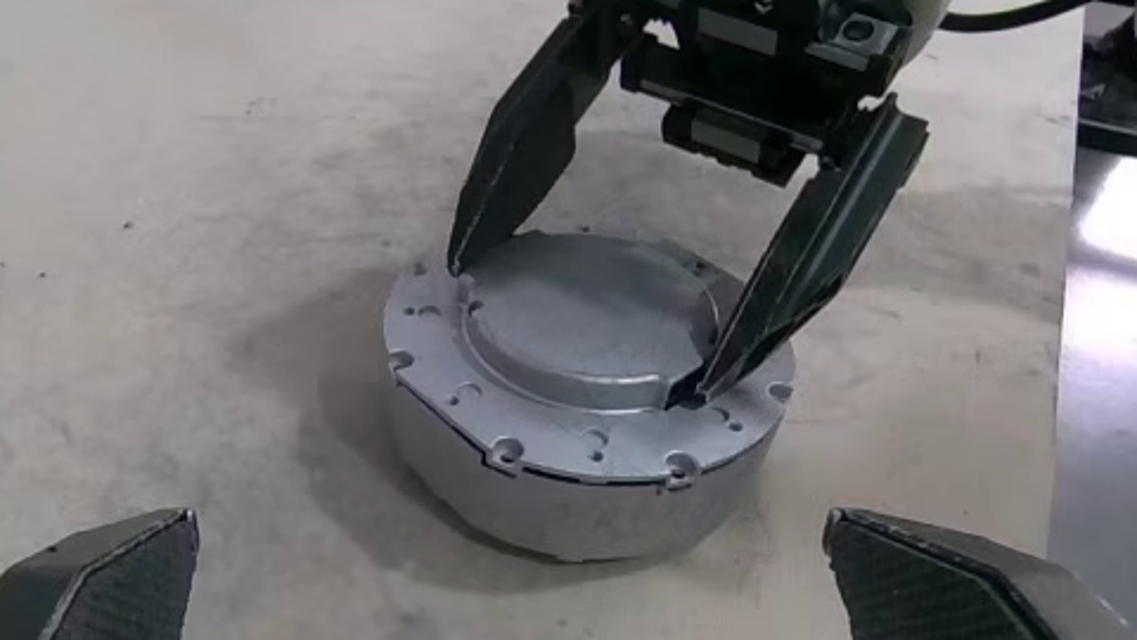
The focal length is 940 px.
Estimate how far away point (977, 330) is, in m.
0.27
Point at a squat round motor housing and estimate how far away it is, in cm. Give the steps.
Location: (538, 361)
Edge pixels: (392, 397), (787, 397)
Size in the image = 787 − 392 = 395 px
Actual size ≈ 8.6 cm
Depth = focal length × actual size ÷ size in the image = 940 × 8.6 ÷ 395 = 20.5 cm
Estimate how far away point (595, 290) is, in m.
0.21
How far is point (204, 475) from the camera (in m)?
0.22
